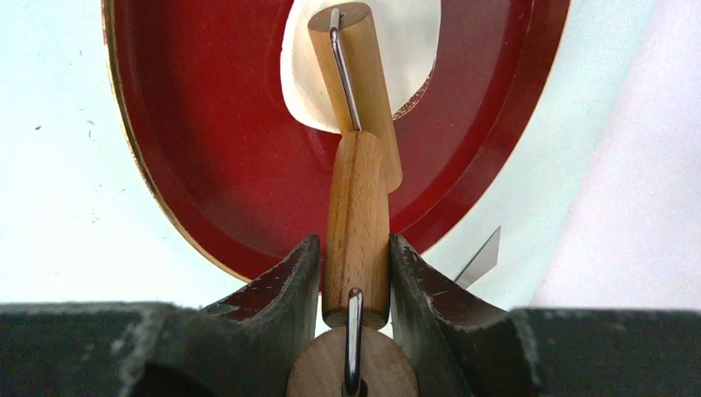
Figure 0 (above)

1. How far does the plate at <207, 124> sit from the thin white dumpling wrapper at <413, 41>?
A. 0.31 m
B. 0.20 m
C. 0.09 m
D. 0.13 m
D. 0.13 m
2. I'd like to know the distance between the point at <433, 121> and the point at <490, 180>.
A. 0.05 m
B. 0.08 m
B. 0.08 m
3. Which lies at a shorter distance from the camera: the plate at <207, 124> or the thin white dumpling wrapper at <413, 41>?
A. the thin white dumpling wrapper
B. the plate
B. the plate
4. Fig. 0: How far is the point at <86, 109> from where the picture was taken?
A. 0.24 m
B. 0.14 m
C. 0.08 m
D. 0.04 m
B. 0.14 m
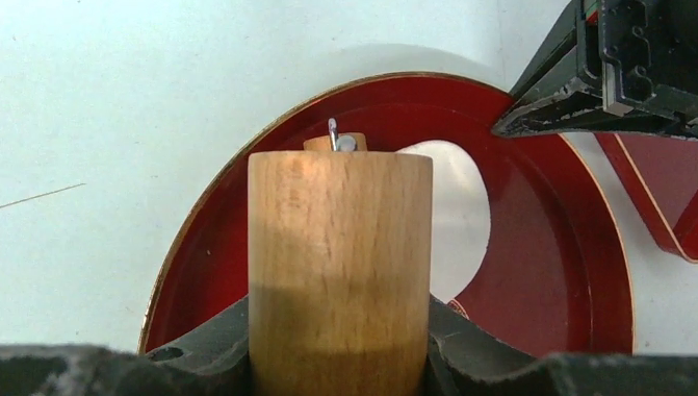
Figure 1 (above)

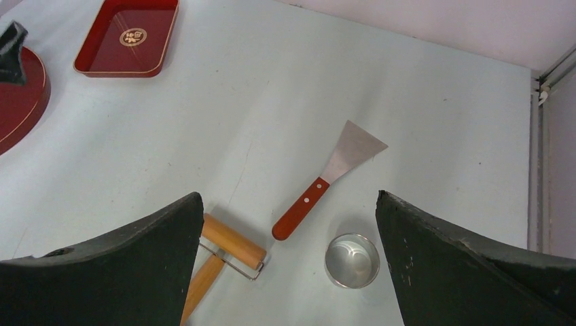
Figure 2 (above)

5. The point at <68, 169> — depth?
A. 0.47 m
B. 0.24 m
A. 0.47 m
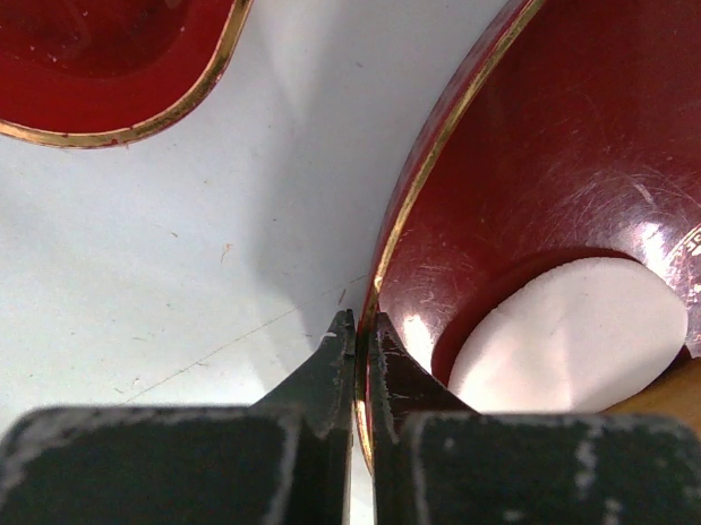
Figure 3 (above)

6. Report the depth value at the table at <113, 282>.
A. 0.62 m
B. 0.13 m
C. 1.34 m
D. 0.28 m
B. 0.13 m
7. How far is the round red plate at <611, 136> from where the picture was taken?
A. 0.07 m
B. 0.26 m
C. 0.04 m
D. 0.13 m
D. 0.13 m
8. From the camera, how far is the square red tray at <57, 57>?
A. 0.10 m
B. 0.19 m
A. 0.10 m
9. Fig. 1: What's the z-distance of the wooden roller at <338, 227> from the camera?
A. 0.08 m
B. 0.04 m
A. 0.08 m
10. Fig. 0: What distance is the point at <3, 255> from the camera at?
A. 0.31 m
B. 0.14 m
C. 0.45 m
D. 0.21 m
B. 0.14 m
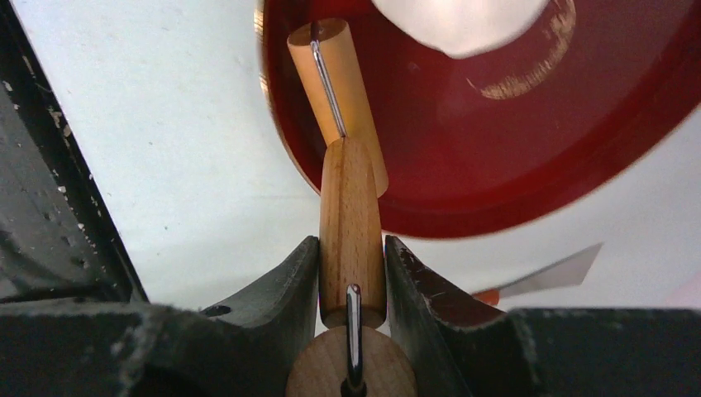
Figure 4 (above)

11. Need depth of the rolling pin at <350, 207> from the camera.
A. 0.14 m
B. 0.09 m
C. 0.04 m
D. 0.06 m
A. 0.14 m
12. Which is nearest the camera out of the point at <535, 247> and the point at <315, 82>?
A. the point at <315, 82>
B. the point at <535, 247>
A. the point at <315, 82>
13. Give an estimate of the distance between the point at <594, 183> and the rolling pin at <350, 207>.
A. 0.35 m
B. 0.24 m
B. 0.24 m
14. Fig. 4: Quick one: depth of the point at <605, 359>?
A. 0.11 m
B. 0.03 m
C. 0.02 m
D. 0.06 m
B. 0.03 m
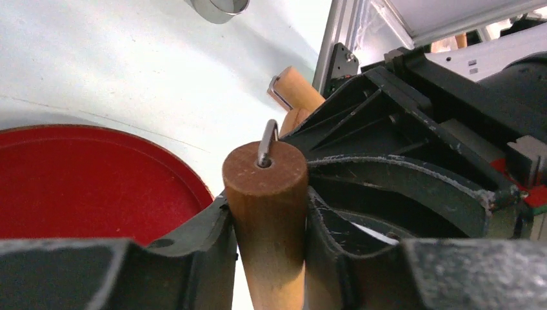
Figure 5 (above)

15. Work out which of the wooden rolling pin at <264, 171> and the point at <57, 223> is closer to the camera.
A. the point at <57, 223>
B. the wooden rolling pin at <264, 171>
B. the wooden rolling pin at <264, 171>
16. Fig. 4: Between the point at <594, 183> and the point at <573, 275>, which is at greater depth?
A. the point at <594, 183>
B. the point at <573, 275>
B. the point at <573, 275>
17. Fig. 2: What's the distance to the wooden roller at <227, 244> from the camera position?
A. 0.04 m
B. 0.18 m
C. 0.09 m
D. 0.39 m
D. 0.39 m
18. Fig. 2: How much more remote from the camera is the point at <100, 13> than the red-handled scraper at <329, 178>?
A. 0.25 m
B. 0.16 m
B. 0.16 m
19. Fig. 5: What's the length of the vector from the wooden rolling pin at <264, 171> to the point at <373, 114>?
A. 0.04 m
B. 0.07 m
B. 0.07 m
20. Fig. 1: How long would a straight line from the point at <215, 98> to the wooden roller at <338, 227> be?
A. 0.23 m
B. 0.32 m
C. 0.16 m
C. 0.16 m
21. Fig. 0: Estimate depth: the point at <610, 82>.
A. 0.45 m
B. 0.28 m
A. 0.45 m
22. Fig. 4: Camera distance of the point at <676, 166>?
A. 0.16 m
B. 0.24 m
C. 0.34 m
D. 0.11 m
C. 0.34 m
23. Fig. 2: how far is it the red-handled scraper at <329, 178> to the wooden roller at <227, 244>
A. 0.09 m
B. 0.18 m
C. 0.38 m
B. 0.18 m
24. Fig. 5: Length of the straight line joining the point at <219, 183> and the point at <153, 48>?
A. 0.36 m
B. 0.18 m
B. 0.18 m
